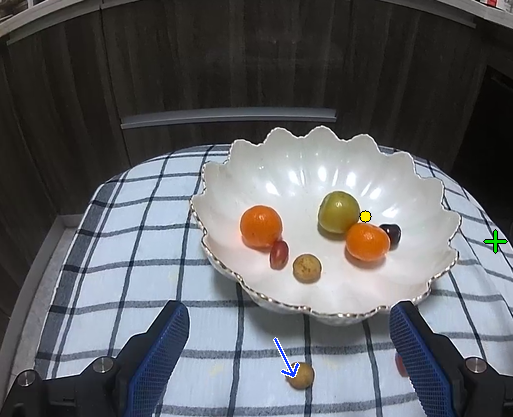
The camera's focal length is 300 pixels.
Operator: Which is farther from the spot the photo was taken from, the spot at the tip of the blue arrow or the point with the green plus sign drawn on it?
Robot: the point with the green plus sign drawn on it
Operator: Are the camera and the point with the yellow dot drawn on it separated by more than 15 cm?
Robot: yep
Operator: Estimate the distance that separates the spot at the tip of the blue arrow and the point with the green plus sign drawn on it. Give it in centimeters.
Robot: 33.0 cm
